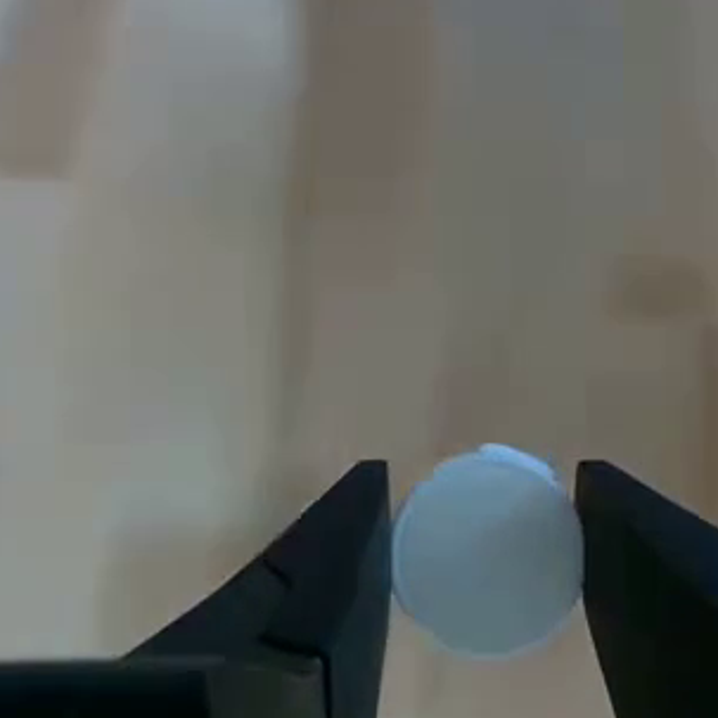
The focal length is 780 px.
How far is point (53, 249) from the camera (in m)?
0.187
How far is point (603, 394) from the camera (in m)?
0.198
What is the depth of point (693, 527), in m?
0.083
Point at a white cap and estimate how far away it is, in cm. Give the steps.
Pixel: (489, 527)
Edges: (486, 446), (486, 657)
Span in the image = 657 - 446 = 211 px
True span: about 2.7 cm
Depth = focal length * true span / span in the image = 780 * 2.7 / 211 = 10.0 cm
